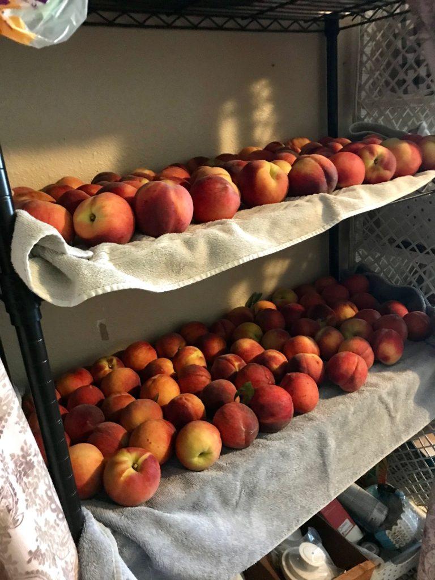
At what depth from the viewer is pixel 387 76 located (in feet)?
3.96

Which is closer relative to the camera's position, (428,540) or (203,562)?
(203,562)

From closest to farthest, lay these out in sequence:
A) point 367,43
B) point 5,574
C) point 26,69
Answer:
point 5,574
point 26,69
point 367,43

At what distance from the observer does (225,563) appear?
72 centimetres

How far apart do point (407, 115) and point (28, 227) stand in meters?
1.09

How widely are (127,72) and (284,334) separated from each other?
26.7 inches

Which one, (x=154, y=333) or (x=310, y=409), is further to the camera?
(x=154, y=333)

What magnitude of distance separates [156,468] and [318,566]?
0.57 meters

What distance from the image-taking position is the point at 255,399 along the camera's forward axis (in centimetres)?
87

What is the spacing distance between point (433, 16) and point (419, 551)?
47.8 inches

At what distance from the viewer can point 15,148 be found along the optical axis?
0.88 m

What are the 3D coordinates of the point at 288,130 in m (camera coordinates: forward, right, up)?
(1.26, 0.19, 0.44)

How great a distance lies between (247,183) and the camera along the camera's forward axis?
0.80 meters

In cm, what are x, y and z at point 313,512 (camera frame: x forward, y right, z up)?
(82, 17, -40)

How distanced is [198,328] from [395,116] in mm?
785

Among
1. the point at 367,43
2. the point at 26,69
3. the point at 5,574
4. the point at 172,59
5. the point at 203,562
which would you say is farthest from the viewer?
the point at 367,43

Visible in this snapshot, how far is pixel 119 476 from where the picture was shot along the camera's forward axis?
712mm

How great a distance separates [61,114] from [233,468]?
0.76m

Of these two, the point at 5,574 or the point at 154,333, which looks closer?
the point at 5,574

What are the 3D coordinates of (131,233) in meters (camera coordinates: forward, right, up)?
(0.67, -0.13, 0.08)

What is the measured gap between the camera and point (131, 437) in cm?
79

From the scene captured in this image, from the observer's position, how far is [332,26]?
47.2 inches

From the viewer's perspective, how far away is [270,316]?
1148mm
